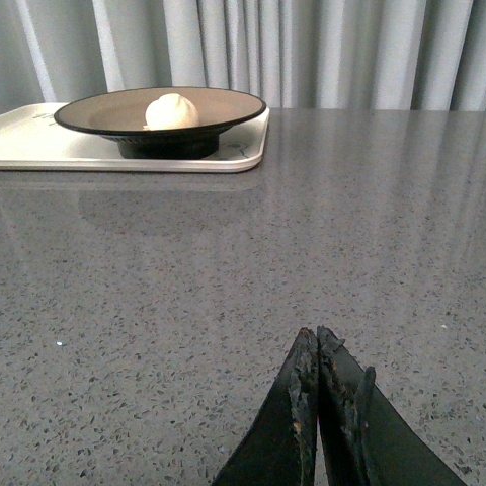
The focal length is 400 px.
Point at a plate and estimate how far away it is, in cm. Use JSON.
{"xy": [111, 115], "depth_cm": 47.7}
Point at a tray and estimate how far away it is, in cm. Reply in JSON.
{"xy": [23, 139], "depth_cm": 50.1}
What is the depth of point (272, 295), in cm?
23.7
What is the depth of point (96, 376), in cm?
18.3
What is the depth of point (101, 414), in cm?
16.6
